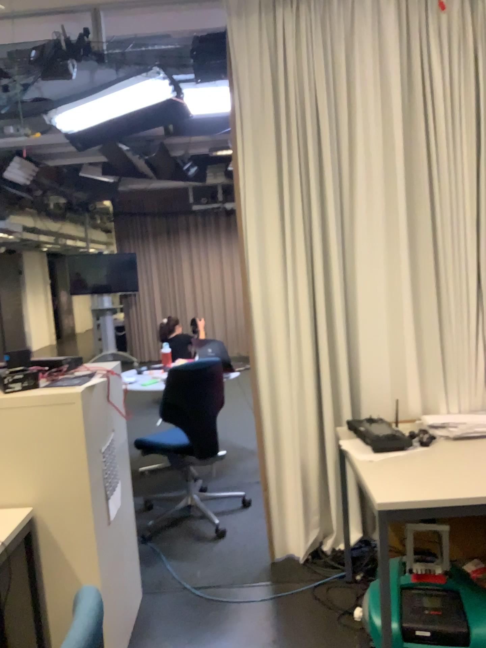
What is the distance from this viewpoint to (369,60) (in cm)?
251

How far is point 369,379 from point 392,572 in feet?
3.33

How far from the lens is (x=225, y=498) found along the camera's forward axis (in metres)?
3.47

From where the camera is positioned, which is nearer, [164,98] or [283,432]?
[283,432]

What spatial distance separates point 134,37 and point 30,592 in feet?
8.69

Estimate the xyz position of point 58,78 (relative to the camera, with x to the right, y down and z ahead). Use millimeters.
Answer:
(-947, -1241, 2766)

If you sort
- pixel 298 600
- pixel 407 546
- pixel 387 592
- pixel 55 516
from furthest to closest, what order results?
1. pixel 298 600
2. pixel 407 546
3. pixel 55 516
4. pixel 387 592

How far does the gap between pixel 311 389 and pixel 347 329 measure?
0.34m

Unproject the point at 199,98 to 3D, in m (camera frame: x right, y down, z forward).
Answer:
(-0.38, -1.90, 4.62)

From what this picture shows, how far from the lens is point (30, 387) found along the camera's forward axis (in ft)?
6.37

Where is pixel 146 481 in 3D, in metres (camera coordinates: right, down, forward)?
(-0.67, 1.09, 3.74)

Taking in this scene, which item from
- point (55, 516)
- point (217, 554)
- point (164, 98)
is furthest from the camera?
point (164, 98)

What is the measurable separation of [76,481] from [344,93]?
6.66 ft

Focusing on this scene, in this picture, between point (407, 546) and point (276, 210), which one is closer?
point (407, 546)

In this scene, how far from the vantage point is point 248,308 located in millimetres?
2607

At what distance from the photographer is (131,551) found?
234 cm

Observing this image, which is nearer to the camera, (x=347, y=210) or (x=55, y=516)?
(x=55, y=516)

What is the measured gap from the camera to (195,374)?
304 cm

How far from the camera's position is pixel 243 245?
259 centimetres

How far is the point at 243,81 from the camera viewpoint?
2.51 metres

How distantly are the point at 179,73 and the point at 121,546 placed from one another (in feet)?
7.37

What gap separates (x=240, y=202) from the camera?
2578 millimetres

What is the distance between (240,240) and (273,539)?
154 cm
